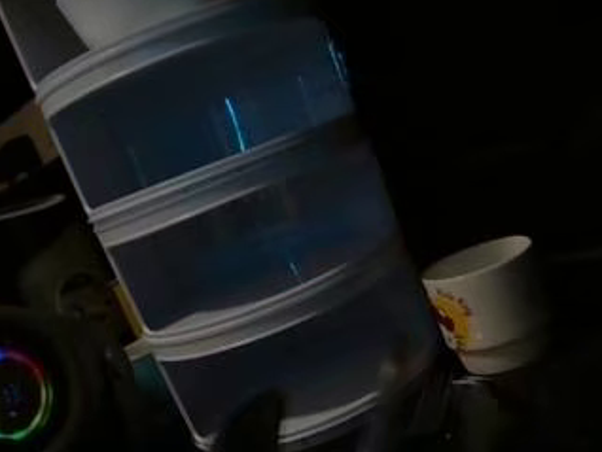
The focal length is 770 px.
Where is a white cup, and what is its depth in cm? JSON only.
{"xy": [487, 294], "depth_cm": 54.3}
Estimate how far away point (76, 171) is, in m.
0.587
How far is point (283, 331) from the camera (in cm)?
55.8
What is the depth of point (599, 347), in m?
0.542
